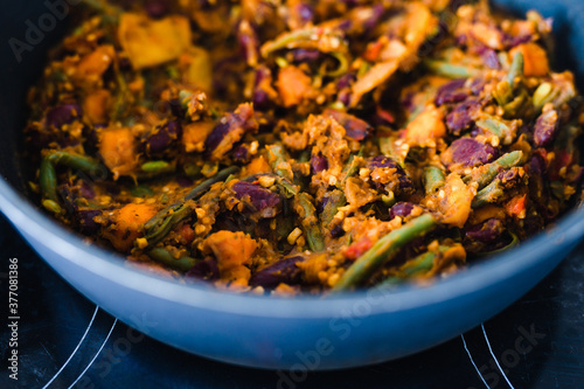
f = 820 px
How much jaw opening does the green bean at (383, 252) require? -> It's about 0.9cm across.
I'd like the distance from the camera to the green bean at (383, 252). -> Somewhere near 33.3cm.
